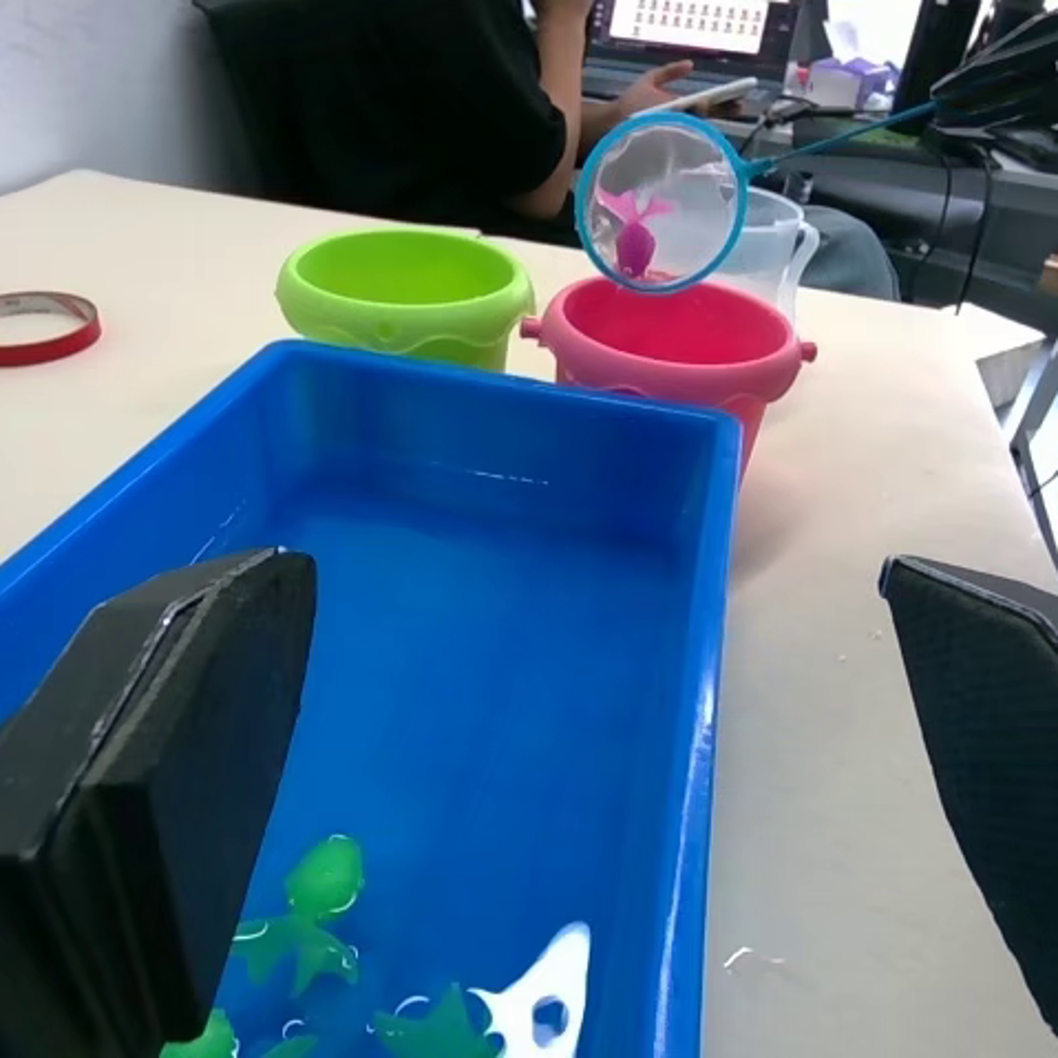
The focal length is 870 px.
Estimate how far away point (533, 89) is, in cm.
99.2
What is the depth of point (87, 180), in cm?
84.3
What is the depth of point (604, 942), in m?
0.227
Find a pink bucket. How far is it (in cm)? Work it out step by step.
Pixel: (707, 345)
Edges: (558, 296), (782, 394)
Span in the image = √((782 − 558)² + (394 − 296)²) = 244 px
Real span ≈ 11.3 cm
Depth = focal length × real span ÷ span in the image = 870 × 11.3 ÷ 244 = 40.3 cm
